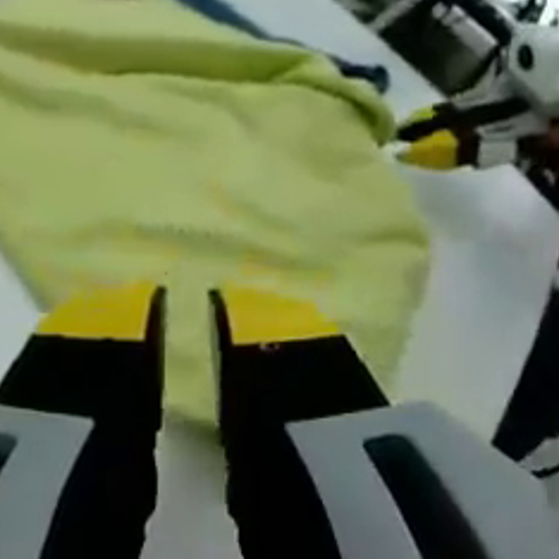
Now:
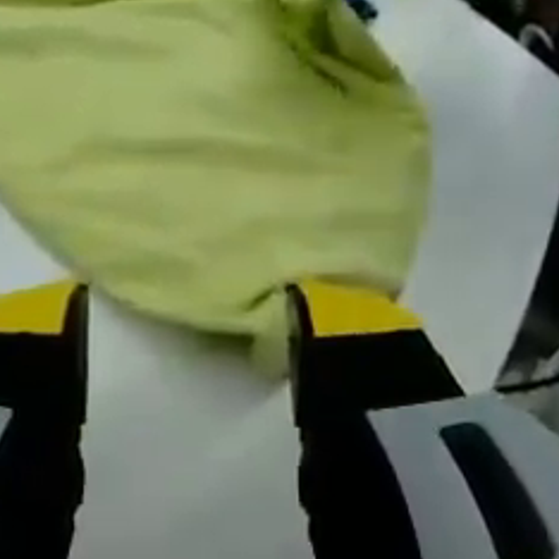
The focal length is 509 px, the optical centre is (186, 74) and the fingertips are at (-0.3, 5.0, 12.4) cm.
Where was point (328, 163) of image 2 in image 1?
[333, 276]
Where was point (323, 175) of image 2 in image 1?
[327, 287]
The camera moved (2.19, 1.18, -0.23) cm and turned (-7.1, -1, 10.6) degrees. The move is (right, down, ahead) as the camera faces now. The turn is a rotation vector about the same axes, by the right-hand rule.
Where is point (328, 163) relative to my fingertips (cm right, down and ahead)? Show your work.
Match in image 1: (333, 276)
Lens distortion: too large to triangulate
Depth by eye ≈ 26.0 cm
Right of the camera ≈ 7.5 cm
Down from the camera ≈ 4.7 cm
Offset = (right, down, depth) − fingertips = (7.5, 4.7, 26.0) − (-0.3, 5.0, 12.4) = (7.8, -0.3, 13.6) cm
Would the fingertips close on that exact spot? no
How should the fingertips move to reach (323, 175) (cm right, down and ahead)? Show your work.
Match in image 1: (327, 287)
Lens distortion: too large to triangulate
Depth by eye ≈ 25.1 cm
Right of the camera ≈ 7.0 cm
Down from the camera ≈ 5.2 cm
Offset = (right, down, depth) − fingertips = (7.0, 5.2, 25.1) − (-0.3, 5.0, 12.4) = (7.3, 0.2, 12.7) cm
Would the fingertips close on that exact spot? no
